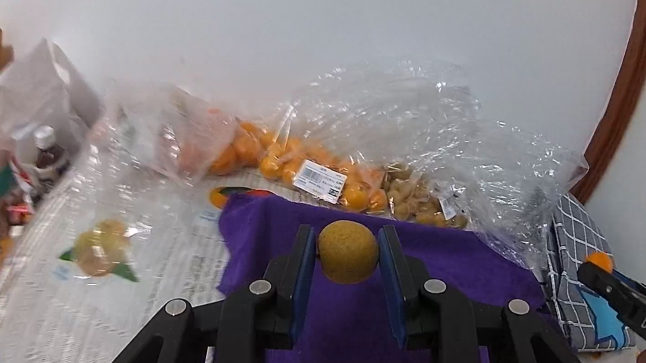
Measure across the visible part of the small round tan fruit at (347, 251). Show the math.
Actual size ~ 2.7 cm
Endpoints: (347, 220), (347, 284)
Size in pixels = 284 - 220 = 64 px
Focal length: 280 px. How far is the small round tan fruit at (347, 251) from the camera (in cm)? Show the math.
Depth = focal length * actual size / size in pixels = 280 * 2.7 / 64 = 11.8 cm
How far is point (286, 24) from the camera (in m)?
0.350
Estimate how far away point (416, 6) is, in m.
0.354
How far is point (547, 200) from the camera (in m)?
0.316
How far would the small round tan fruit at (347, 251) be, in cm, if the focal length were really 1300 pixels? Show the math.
Depth = focal length * actual size / size in pixels = 1300 * 2.7 / 64 = 54.8 cm
